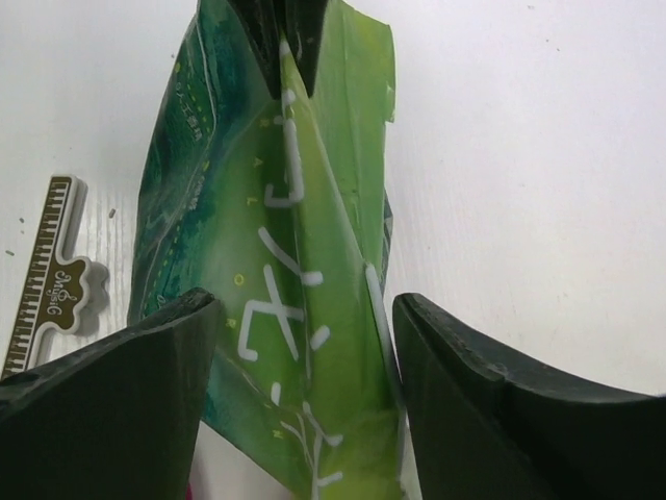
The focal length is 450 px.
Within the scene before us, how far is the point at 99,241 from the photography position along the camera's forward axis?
10.85 inches

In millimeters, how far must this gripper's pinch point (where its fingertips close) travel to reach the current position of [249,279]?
20

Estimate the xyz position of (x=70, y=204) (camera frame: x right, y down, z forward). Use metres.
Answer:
(-0.162, -0.028, 0.267)

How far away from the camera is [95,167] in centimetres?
28.5

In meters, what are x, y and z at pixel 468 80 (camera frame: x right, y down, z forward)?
(0.107, -0.134, 0.360)

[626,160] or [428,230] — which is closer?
[428,230]

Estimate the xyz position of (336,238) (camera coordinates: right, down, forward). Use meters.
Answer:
(0.001, -0.003, 0.124)

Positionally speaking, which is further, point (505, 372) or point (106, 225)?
point (106, 225)

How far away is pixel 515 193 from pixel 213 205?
0.864 feet

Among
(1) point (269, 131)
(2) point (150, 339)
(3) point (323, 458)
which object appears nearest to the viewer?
(2) point (150, 339)

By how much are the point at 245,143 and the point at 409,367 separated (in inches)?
3.50

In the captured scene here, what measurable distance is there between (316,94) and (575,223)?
288 mm

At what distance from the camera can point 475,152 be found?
13.63 inches

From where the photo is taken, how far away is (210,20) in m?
0.165

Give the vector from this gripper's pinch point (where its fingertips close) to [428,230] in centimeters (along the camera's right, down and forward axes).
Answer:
(7.7, -3.1, 17.5)

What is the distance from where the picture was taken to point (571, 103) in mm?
375

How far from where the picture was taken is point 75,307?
9.72 inches

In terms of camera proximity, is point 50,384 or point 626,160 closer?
point 50,384

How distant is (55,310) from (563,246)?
0.347 m

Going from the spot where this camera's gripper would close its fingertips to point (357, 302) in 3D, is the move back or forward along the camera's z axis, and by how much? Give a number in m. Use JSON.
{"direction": "back", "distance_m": 0.025}

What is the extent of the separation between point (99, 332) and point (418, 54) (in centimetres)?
30.6

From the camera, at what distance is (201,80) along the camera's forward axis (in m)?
0.176

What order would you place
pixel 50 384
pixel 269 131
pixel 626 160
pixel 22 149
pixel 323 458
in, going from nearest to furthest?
pixel 50 384, pixel 323 458, pixel 269 131, pixel 22 149, pixel 626 160

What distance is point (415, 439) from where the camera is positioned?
0.121m

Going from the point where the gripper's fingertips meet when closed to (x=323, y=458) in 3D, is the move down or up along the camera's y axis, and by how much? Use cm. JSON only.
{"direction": "down", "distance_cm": 3.9}

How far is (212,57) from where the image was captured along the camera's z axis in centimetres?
16.7

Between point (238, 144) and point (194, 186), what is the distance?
0.032 m
